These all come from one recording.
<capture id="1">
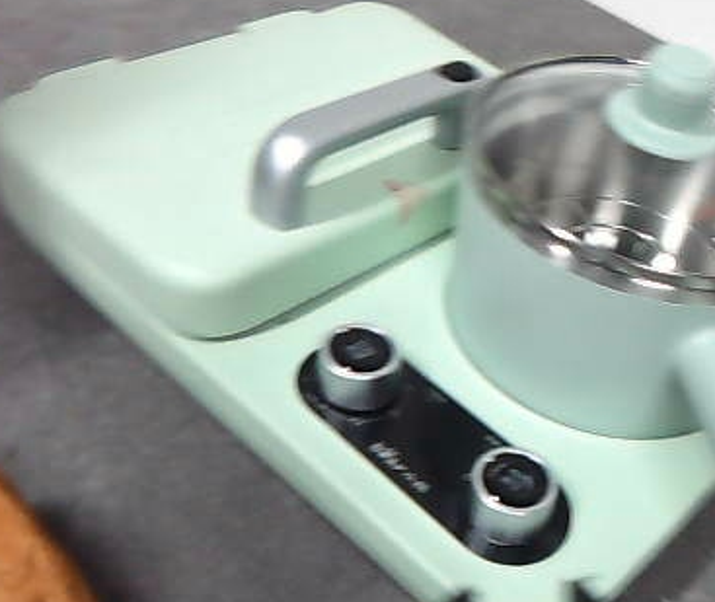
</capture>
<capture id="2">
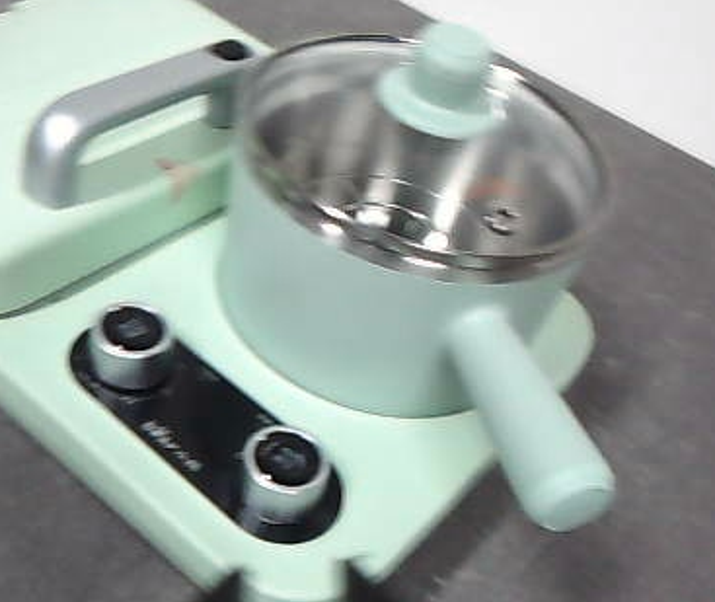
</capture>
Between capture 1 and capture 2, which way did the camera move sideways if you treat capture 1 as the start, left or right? right
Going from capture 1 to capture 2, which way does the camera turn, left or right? right
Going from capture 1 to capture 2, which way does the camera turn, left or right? right
